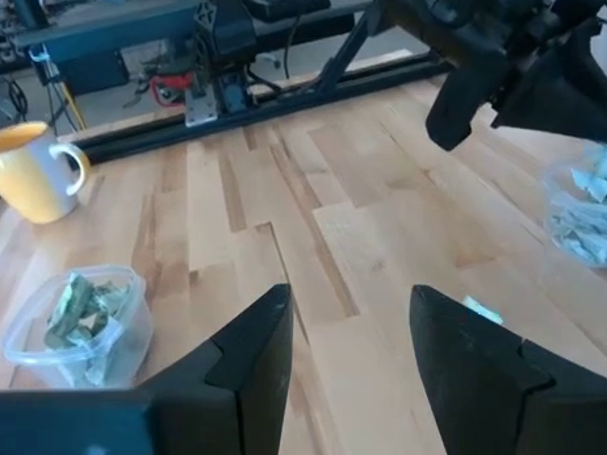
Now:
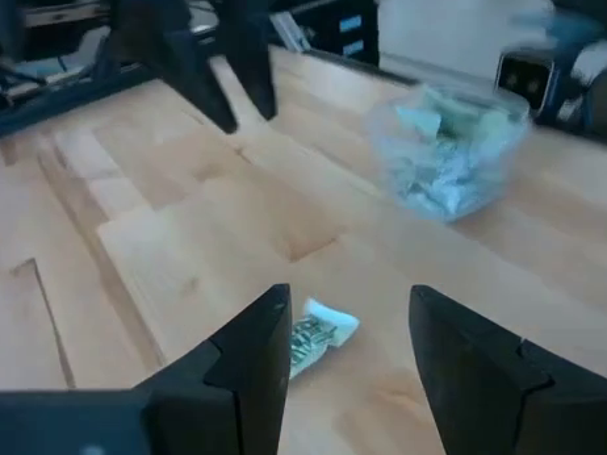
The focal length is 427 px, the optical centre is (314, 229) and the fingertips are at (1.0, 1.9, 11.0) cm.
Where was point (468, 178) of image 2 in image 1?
out of view
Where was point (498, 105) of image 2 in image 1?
out of view
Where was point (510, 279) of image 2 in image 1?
out of view
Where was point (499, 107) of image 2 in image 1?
out of view
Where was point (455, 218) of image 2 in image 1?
[604, 267]
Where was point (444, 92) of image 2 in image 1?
out of view
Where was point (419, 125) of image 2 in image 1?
[590, 187]
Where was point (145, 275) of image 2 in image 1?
[346, 251]
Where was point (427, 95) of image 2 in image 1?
[603, 164]
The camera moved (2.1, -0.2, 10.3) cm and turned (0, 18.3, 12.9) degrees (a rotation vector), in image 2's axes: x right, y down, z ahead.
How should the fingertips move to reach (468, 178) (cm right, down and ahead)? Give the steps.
Same point in image 1: out of view, so can't triangulate
Depth by eye ~ 25.9 cm
Right of the camera = (x - centre x) * depth / focal length = (468 - 314) * 25.9 / 427 = 9.3 cm
Down from the camera = (y - centre y) * depth / focal length = (178 - 229) * 25.9 / 427 = -3.1 cm
From the fingertips = (right, down, depth) - fingertips = (9.3, -3.1, 25.9) - (1.0, 1.9, 11.0) = (8.3, -5.0, 14.9) cm
Is that point where the fingertips would close? no
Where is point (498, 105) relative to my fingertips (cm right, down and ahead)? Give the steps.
Same point in image 1: out of view, so can't triangulate
Depth by eye ~ 25.4 cm
Right of the camera ~ 11.1 cm
Down from the camera ~ -7.4 cm
From the fingertips = (right, down, depth) - fingertips = (11.1, -7.4, 25.4) - (1.0, 1.9, 11.0) = (10.1, -9.3, 14.4) cm
Is that point where the fingertips would close? no
